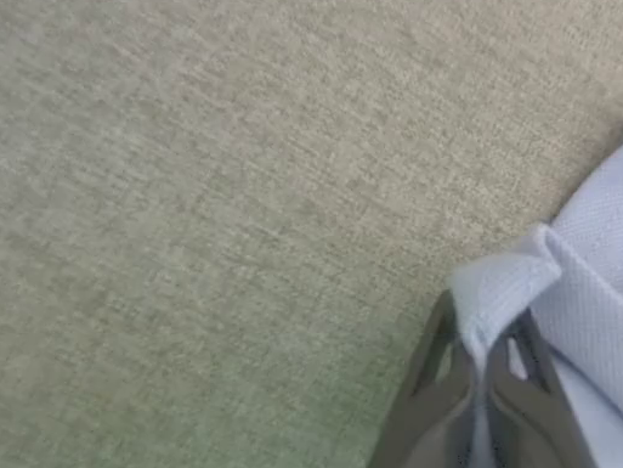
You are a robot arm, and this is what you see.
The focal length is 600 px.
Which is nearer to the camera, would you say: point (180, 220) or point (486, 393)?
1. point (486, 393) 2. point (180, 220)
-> 1
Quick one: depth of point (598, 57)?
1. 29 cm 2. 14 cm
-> 2
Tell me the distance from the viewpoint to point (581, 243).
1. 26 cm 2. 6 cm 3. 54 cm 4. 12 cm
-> 4
